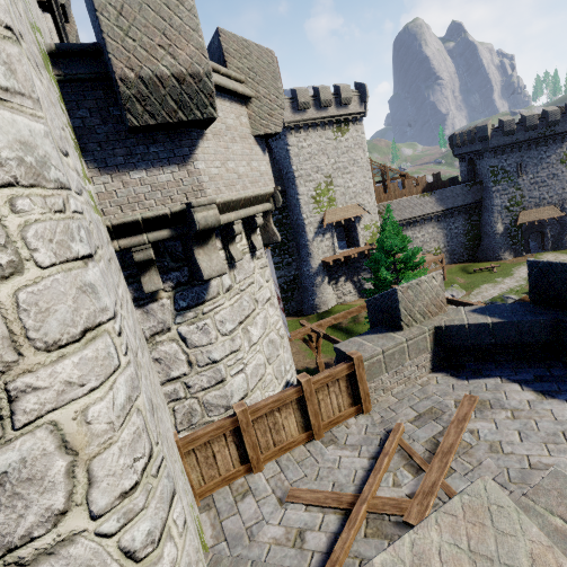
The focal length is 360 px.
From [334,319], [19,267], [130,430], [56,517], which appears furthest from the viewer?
[334,319]

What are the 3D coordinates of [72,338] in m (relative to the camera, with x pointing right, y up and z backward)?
(-1.20, -0.31, -2.18)

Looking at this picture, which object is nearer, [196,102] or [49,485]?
[49,485]

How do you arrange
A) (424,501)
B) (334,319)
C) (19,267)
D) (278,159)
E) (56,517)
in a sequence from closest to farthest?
1. (19,267)
2. (56,517)
3. (424,501)
4. (334,319)
5. (278,159)

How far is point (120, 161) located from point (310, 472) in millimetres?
5778

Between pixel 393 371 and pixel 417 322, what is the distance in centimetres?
122

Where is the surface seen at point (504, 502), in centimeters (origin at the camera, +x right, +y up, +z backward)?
(159, -156, -253)

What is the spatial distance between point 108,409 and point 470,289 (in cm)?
4163

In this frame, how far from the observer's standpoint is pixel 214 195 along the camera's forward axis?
6605 millimetres

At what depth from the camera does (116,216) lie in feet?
19.2

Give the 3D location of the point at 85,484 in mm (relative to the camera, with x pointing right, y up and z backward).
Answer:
(-1157, -1175, -2251)

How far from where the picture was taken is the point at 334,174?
126ft

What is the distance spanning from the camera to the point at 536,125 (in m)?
39.9

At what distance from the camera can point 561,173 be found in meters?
41.8

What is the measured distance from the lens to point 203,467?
19.4ft

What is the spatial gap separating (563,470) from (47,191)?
5197 mm

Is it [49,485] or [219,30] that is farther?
[219,30]

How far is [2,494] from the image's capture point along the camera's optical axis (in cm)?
202

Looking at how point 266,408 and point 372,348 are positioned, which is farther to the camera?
point 372,348

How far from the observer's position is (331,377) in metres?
6.58

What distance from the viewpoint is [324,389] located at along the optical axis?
6606 millimetres

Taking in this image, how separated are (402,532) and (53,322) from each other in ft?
15.6

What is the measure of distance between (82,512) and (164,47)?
5.56m
